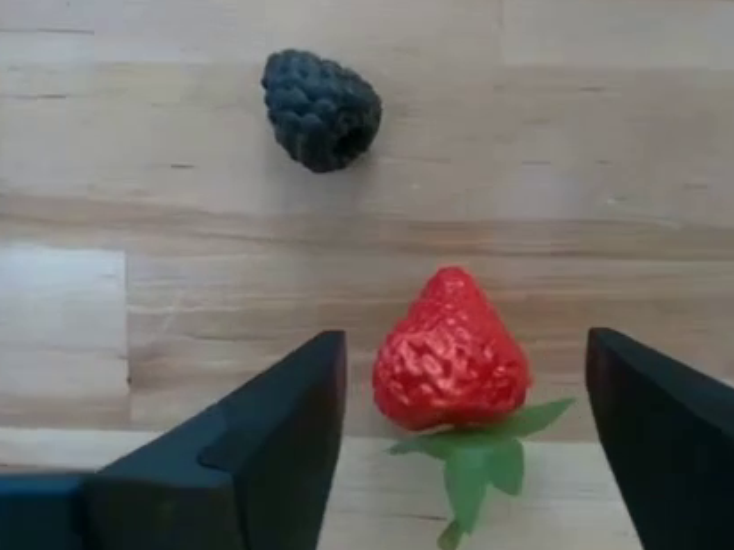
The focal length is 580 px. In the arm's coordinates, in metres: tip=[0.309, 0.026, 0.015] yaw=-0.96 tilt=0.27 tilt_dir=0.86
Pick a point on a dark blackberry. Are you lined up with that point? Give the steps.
Dark blackberry: at (323, 102)
Going straight down, the gripper lands at: (475, 350)
Error right in the image ≈ -0.031 m
Error up in the image ≈ 0.048 m
Image right, in the arm's axes = (cos(yaw), sin(yaw)) = (cos(-0.96), sin(-0.96)) = (0.574, -0.819)
Image up, in the arm's axes = (-sin(yaw), cos(yaw)) = (0.819, 0.574)
Move = error right * image right + error up * image up = -0.031 * (0.574, -0.819) + 0.048 * (0.819, 0.574) = (0.022, 0.053) m
Target = tip + move = (0.309, 0.026) + (0.022, 0.053) = (0.331, 0.079) m
Length of the move = sqrt(0.022^2 + 0.053^2) = 0.057 m
Lined up (within 0.02 m)? 0.057 >= 0.02, so no
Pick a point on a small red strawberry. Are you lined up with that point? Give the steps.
Small red strawberry: at (453, 367)
Going straight down, the gripper lands at: (475, 350)
Error right in the image ≈ -0.005 m
Error up in the image ≈ -0.003 m
Image right, in the arm's axes = (cos(yaw), sin(yaw)) = (cos(-0.96), sin(-0.96)) = (0.574, -0.819)
Image up, in the arm's axes = (-sin(yaw), cos(yaw)) = (0.819, 0.574)
Move = error right * image right + error up * image up = -0.005 * (0.574, -0.819) + (-0.003) * (0.819, 0.574) = (-0.005, 0.002) m
Target = tip + move = (0.309, 0.026) + (-0.005, 0.002) = (0.304, 0.028) m
Length of the move = sqrt((-0.005)^2 + 0.002^2) = 0.005 m
Lined up (within 0.02 m)? 0.005 < 0.02, so yes
